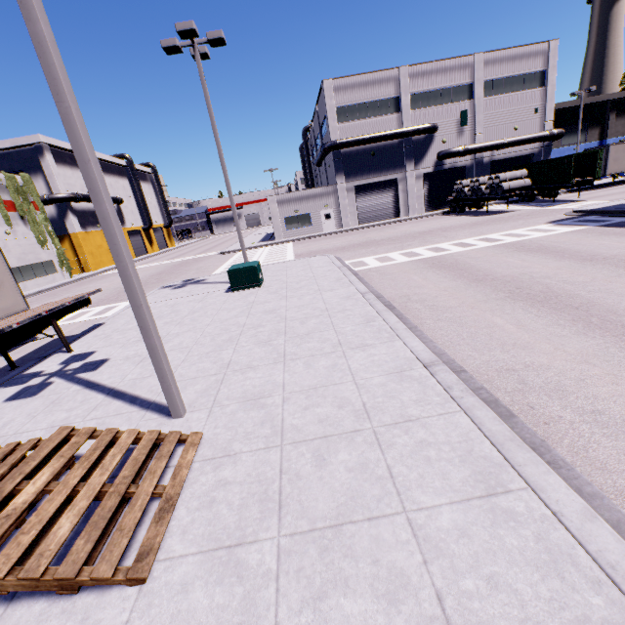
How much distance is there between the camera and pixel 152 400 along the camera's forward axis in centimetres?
598

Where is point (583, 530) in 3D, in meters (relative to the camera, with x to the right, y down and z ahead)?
(2.26, 1.82, 2.61)

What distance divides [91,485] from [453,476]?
4.05 m

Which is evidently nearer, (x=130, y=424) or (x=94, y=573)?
(x=94, y=573)

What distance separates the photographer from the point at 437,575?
2504 mm

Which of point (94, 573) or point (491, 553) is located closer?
point (491, 553)

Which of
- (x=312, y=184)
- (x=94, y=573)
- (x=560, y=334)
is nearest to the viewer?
(x=94, y=573)

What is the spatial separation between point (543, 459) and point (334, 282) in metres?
9.40

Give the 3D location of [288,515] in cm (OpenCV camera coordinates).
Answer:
(-25, 209, 323)

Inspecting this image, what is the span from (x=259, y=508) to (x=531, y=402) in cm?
402

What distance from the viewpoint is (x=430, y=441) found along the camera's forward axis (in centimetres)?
383

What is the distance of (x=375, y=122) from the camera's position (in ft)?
111

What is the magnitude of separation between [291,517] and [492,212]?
105ft

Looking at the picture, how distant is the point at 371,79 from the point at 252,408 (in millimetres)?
38358

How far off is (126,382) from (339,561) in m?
6.13

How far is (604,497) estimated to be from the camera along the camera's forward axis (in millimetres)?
3043

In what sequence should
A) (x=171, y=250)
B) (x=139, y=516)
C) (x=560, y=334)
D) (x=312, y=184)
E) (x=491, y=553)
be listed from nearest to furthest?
(x=491, y=553), (x=139, y=516), (x=560, y=334), (x=312, y=184), (x=171, y=250)

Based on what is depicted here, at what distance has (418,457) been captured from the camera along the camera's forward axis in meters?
3.63

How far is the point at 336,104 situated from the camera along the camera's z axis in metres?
33.0

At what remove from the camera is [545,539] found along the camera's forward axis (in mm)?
2615

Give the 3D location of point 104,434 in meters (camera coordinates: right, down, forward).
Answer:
(-2.90, 1.70, 4.36)

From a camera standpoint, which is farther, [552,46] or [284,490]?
[552,46]

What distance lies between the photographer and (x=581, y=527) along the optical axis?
104 inches
